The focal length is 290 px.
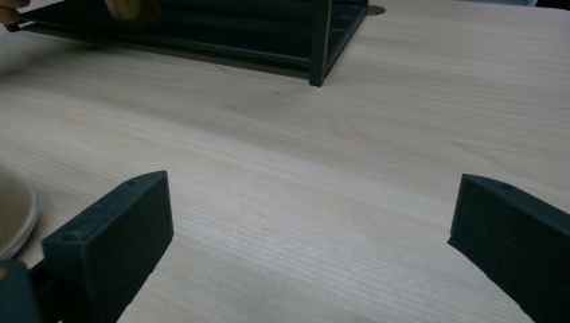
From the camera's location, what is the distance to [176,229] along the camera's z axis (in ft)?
0.64

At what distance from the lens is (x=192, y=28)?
1.357 feet

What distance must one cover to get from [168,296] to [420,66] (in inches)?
14.68

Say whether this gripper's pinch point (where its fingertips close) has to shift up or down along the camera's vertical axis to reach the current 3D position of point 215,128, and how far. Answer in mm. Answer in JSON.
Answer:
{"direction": "up", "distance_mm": 41}

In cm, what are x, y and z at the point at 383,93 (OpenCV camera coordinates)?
(11.0, -7.6, 32.2)

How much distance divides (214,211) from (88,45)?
1.302ft

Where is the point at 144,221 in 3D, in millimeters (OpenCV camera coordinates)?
(-36, 15, 74)

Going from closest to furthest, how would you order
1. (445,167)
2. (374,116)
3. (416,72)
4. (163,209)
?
(163,209) < (445,167) < (374,116) < (416,72)

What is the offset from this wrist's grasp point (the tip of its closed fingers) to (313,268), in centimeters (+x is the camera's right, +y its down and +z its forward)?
(0.9, 5.5, 6.1)

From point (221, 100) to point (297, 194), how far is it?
0.505ft

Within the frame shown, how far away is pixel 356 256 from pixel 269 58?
258 millimetres

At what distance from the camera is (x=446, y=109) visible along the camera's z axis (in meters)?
0.30

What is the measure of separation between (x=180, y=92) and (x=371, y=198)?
23.8cm

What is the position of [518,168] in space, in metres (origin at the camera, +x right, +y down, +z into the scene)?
(0.189, 0.005, 0.234)

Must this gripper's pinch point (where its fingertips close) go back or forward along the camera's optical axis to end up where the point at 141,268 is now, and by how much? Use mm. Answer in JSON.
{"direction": "back", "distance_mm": 39}

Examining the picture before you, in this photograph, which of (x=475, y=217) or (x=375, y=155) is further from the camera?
(x=375, y=155)

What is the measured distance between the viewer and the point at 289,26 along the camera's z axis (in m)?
0.42

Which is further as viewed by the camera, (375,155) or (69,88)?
(69,88)

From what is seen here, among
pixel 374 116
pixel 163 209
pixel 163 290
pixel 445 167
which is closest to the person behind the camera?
pixel 163 209

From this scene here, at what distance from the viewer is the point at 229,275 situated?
17.1cm

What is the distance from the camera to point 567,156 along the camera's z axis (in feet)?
0.80

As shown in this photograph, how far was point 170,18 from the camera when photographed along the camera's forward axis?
45.2cm

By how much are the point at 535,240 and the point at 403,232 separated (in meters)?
0.12

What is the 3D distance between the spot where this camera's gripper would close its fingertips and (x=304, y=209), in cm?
9.8

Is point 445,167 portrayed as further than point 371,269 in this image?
Yes

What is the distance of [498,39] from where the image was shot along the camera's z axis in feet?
1.41

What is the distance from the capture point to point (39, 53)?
0.41m
